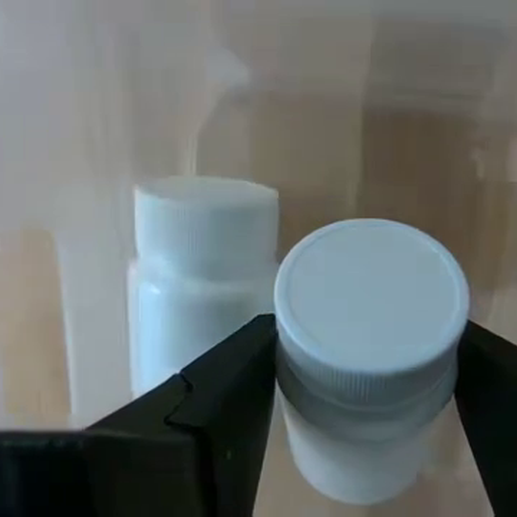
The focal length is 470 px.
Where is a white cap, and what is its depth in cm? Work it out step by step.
Pixel: (207, 216)
Edges: (135, 228), (276, 228)
Size in the image = 276 - 135 = 141 px
Physical size ≈ 3.4 cm
Depth = focal length × physical size / size in the image = 470 × 3.4 / 141 = 11.3 cm
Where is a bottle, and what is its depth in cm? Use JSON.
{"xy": [204, 266], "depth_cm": 10.9}
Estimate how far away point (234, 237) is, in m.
0.11
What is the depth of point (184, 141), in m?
0.14
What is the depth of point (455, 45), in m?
0.12
